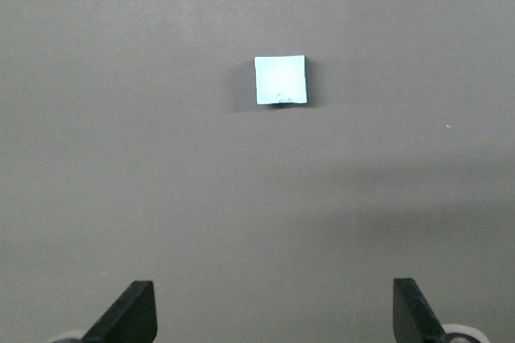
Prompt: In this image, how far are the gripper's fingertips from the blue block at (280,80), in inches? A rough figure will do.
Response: around 15in

